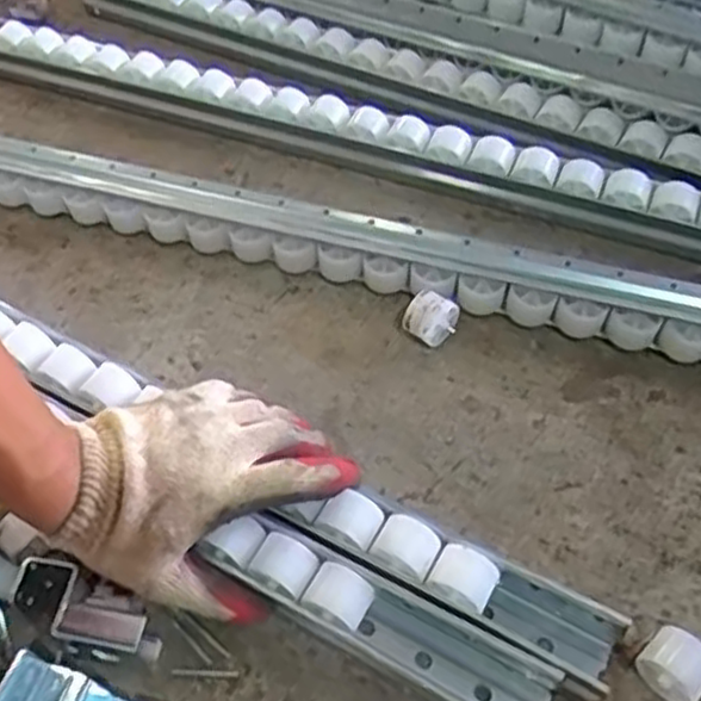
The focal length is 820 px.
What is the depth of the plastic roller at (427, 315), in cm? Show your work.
Edges: (409, 302), (455, 332)
Real size: about 3.9 cm
Apparent size = sqrt((455 - 409)^2 + (332 - 302)^2) = 55 px
Distance = focal length * real size / apparent size = 820 * 3.9 / 55 = 58.1 cm
